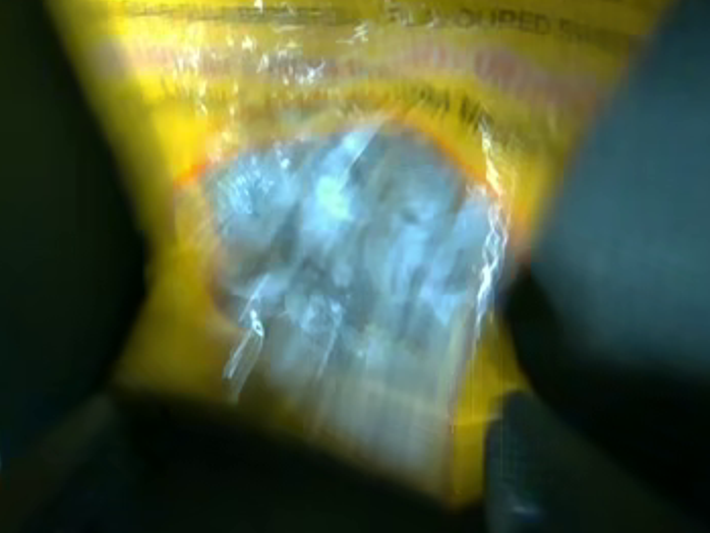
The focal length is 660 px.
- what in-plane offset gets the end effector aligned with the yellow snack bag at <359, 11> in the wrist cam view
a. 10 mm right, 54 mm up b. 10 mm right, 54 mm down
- a.
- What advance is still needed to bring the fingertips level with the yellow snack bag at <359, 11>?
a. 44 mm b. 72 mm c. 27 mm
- a.
